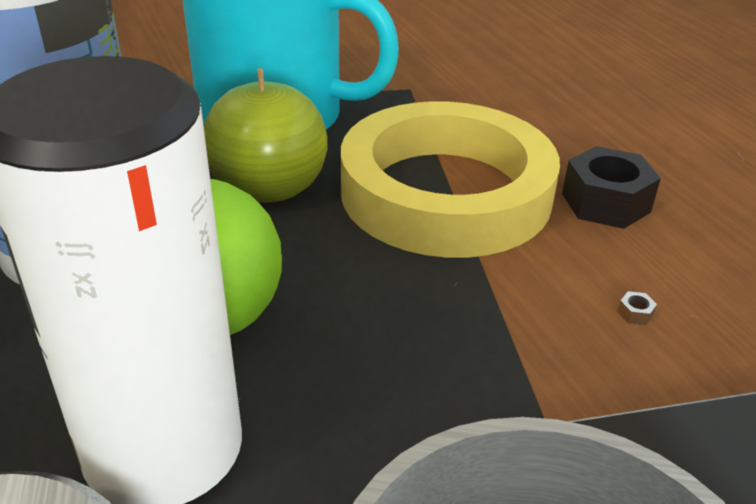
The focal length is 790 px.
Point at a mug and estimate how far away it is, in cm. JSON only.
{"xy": [282, 49], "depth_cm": 40.4}
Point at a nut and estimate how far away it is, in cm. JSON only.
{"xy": [639, 303], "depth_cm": 33.4}
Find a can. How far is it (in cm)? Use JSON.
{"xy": [122, 272], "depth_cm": 19.0}
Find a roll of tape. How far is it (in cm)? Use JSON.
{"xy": [442, 213], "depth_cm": 34.6}
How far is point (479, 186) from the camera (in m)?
0.41
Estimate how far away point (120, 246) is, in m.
0.19
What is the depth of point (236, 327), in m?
0.30
